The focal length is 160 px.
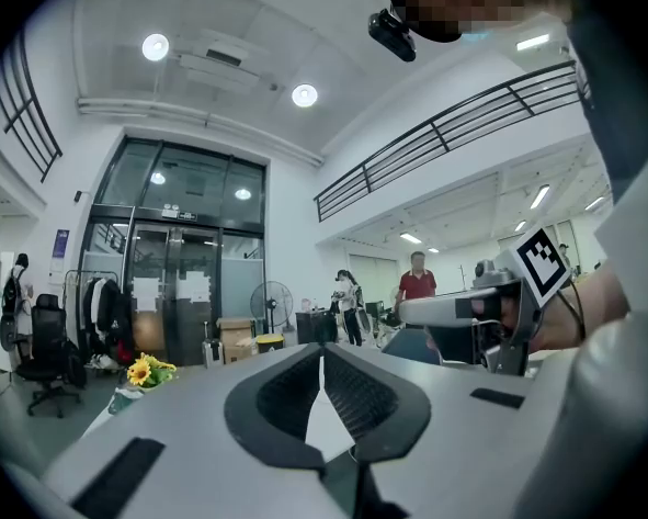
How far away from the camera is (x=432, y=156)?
84.42 inches

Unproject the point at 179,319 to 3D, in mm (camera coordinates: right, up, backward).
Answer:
(-2434, -1014, -2141)

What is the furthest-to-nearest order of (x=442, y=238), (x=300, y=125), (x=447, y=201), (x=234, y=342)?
(x=442, y=238), (x=300, y=125), (x=447, y=201), (x=234, y=342)

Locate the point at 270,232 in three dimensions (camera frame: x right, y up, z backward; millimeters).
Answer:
(-1126, 580, -3347)

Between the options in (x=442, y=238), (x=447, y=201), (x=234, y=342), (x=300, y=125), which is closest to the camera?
(x=234, y=342)

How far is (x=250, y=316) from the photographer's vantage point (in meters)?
3.00

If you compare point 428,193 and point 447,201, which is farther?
point 447,201

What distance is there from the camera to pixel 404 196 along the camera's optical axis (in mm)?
2397

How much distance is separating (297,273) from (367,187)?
2.29 metres

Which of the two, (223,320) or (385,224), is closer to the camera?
(223,320)

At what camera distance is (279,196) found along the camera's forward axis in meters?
3.66

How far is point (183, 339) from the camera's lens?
2.10 m

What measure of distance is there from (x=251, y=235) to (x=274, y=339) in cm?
223.3

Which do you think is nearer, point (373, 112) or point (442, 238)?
point (373, 112)

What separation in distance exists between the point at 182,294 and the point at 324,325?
2547 millimetres

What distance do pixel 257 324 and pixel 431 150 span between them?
14.832 feet

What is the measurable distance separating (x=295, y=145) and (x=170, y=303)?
4386 millimetres

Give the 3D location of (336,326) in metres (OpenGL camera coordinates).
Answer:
(0.231, -1.260, -2.976)

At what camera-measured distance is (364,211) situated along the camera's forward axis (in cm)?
298.1

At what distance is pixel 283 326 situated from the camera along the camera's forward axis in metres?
2.96

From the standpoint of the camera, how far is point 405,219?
332.4 cm

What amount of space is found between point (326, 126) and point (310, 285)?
3875 mm

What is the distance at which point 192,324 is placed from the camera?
89.34 inches
